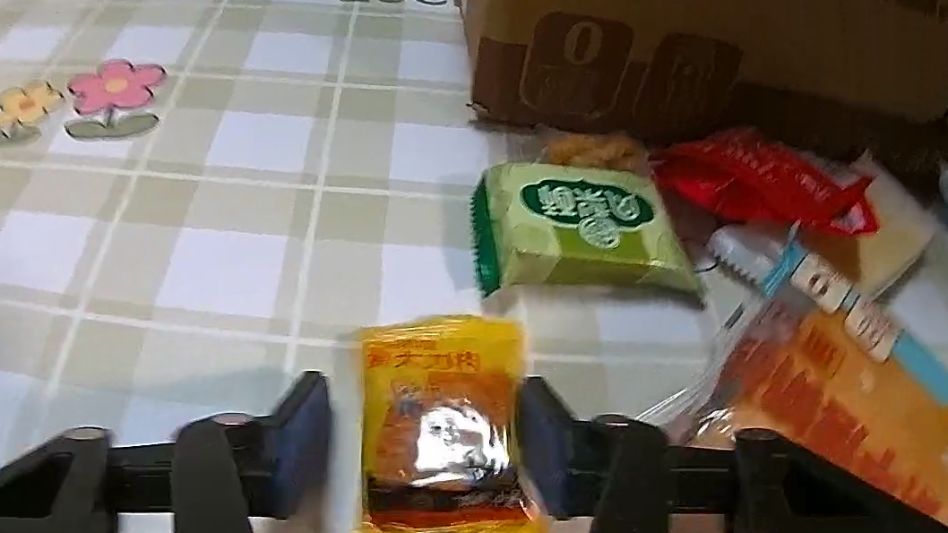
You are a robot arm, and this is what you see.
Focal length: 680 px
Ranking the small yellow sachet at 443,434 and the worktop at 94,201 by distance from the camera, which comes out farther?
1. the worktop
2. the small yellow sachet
1
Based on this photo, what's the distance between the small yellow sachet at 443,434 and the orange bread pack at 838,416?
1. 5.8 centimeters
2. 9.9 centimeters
2
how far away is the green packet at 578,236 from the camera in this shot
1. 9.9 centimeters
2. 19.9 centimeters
2
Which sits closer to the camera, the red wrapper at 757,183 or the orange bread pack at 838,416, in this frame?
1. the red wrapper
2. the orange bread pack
2
